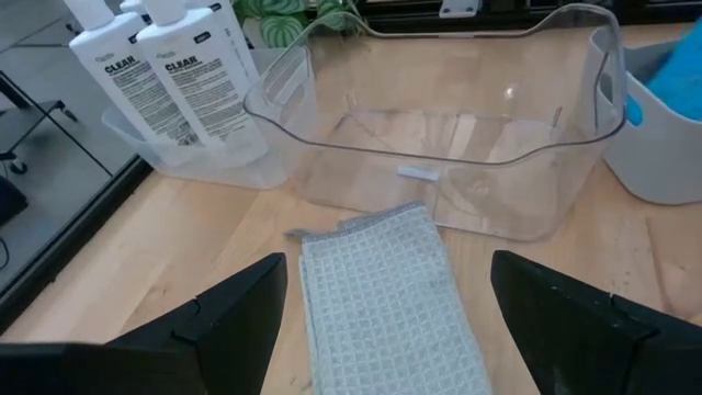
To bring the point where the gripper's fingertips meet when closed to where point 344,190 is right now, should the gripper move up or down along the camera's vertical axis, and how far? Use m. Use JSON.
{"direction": "up", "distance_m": 0.028}

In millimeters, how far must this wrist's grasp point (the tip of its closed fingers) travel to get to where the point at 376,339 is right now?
135

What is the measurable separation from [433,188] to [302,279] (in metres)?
0.119

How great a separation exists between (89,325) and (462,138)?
37.7cm

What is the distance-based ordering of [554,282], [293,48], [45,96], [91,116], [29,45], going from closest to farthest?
[554,282] → [293,48] → [91,116] → [45,96] → [29,45]

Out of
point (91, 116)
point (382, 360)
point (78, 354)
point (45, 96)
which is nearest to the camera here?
point (78, 354)

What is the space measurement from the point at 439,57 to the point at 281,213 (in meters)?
0.298

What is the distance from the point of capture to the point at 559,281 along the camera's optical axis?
8.2cm

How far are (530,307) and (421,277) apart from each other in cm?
15.9

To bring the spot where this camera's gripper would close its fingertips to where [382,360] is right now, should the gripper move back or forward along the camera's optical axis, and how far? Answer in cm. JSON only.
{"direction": "forward", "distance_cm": 10.8}

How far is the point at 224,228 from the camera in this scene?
1.113 feet

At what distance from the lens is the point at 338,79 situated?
0.478 metres

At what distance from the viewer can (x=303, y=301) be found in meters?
0.258

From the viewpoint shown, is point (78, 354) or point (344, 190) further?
point (344, 190)

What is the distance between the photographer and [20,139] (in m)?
2.155

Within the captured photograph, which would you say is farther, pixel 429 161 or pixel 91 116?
pixel 91 116

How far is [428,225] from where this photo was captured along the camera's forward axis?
259 mm

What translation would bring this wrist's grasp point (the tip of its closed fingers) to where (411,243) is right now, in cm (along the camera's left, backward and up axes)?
(-3.2, -14.7, -1.1)

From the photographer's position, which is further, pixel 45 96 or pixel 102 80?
pixel 45 96

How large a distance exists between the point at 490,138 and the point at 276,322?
0.311 meters

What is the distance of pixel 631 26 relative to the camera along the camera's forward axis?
1.399 feet

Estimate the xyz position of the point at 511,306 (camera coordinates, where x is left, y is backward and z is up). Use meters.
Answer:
(-0.042, -0.095, -0.028)

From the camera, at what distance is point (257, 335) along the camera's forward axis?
83 millimetres

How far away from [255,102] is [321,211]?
111mm

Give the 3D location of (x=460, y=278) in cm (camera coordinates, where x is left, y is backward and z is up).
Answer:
(-7.8, -26.2, -5.7)

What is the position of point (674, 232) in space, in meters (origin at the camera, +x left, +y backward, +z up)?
(-0.230, -0.253, -0.022)

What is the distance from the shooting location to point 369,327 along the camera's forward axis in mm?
231
